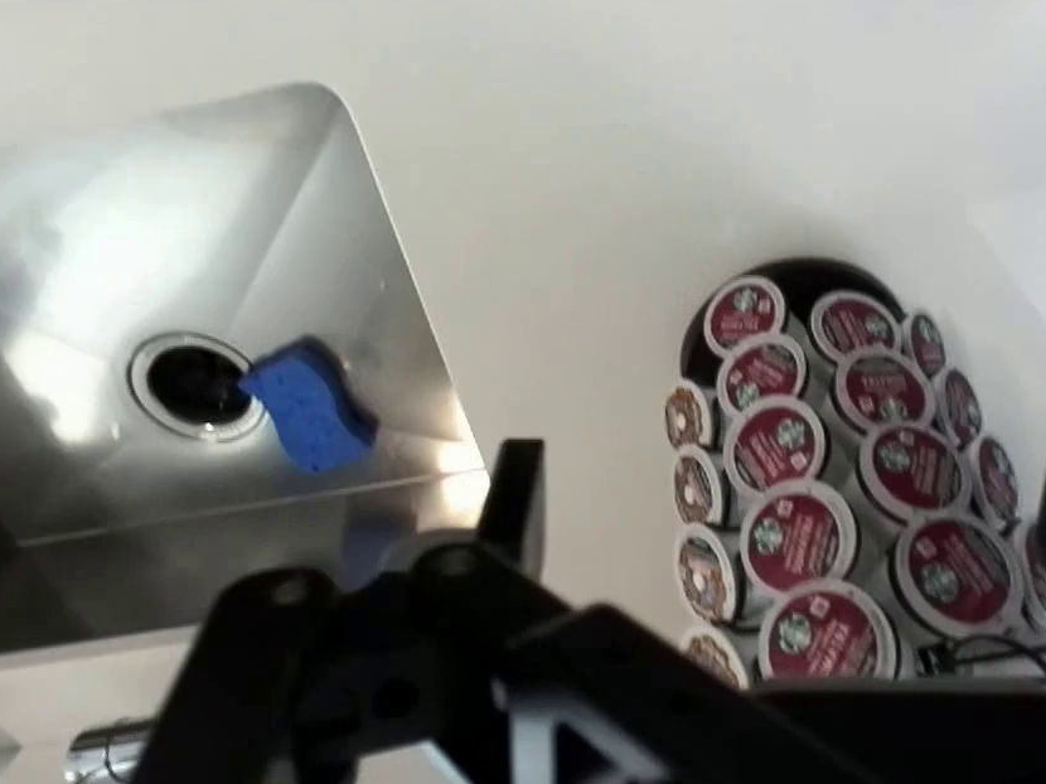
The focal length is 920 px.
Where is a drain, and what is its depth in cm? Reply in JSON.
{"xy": [188, 367], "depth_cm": 81.1}
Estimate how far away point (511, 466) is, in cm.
14.2
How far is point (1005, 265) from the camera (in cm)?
57.1
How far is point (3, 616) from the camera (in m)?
0.855
